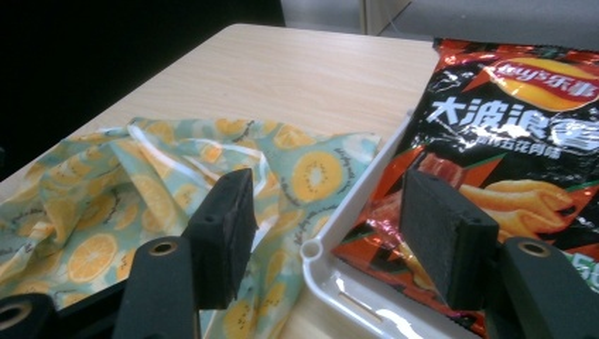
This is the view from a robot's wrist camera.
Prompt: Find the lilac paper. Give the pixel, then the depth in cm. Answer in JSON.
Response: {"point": null, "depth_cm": null}

